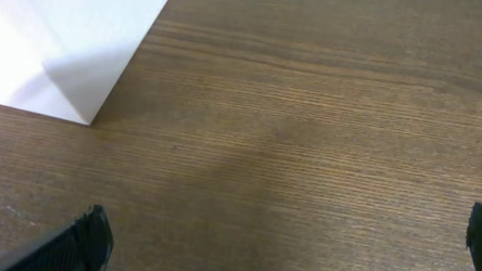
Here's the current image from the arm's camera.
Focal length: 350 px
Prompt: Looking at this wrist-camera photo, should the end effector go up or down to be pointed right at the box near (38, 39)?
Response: Up

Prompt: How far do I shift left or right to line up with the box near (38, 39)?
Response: Left 4.7 in

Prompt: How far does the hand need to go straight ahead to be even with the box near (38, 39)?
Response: 3.8 in

